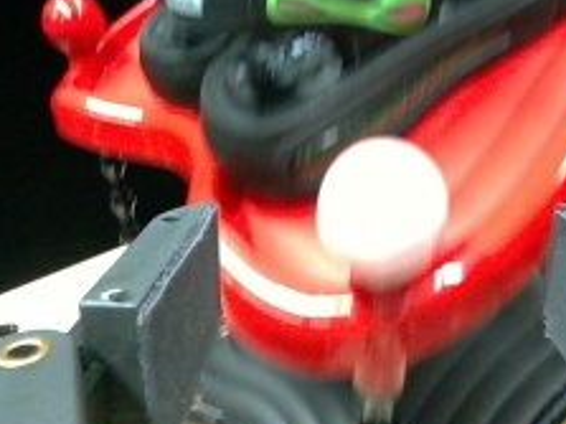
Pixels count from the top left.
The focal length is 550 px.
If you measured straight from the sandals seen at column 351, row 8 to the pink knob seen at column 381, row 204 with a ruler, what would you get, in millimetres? 89 millimetres.
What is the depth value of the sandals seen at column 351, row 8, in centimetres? 17.9 centimetres.
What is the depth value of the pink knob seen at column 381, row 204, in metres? 0.119 metres.
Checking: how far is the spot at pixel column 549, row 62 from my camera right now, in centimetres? 17.8 centimetres.
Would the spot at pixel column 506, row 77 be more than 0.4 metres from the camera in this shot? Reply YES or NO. NO.
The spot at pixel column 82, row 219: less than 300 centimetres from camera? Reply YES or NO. YES.
